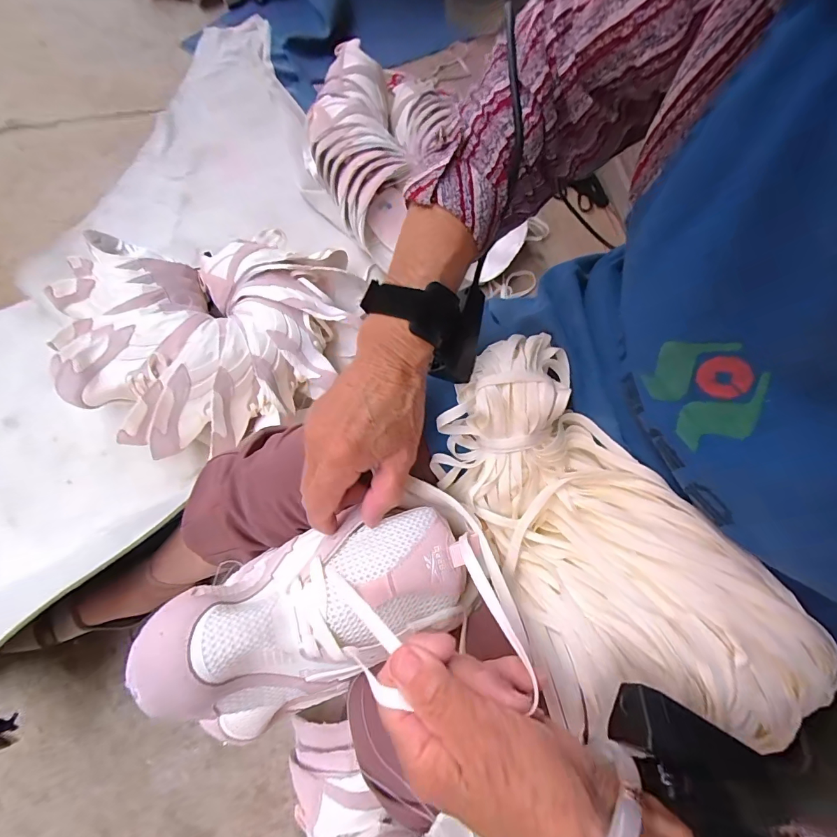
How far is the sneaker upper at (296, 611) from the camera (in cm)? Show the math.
Edge pixels: (135, 703), (455, 540)
Physical span ≈ 23.3 cm
Span in pixels = sqrt((455 - 135)^2 + (703 - 540)^2) = 359 px
Focal length ≈ 420 px
Depth = focal length * physical span / span in pixels = 420 * 23.3 / 359 = 27.3 cm
